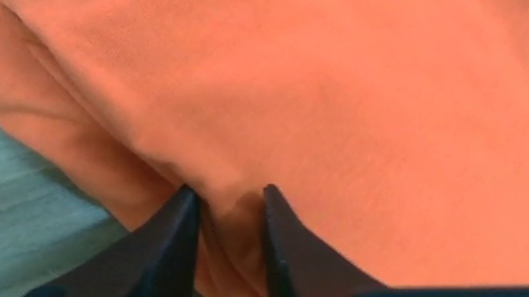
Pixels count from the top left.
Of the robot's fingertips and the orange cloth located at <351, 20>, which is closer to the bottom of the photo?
the robot's fingertips
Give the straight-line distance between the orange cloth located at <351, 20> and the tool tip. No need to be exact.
3 in
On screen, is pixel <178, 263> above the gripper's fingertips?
no
